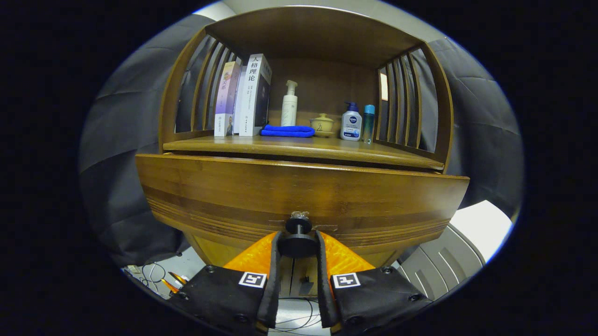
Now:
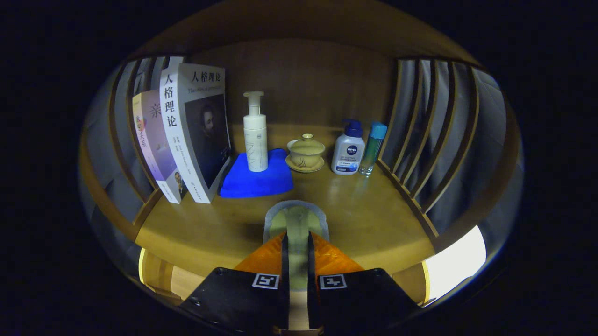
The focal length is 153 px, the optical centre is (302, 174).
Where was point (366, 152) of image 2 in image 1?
[363, 124]
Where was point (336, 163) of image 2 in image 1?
[343, 130]
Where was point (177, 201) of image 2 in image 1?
[222, 134]
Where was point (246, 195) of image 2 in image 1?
[281, 134]
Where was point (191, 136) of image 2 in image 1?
[257, 90]
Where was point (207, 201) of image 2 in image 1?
[250, 134]
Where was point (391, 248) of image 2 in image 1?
[394, 153]
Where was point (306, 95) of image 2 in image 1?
[321, 94]
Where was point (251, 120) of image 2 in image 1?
[289, 96]
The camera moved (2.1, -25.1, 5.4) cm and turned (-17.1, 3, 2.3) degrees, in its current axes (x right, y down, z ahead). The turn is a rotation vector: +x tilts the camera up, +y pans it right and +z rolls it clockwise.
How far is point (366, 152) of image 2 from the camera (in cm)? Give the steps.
Same point in image 1: (363, 124)
Lens distortion: too large to triangulate
Depth by eye ≈ 31.8 cm
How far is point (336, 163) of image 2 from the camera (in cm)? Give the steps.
Same point in image 1: (343, 130)
Lens distortion: too large to triangulate
Depth by eye ≈ 32.1 cm
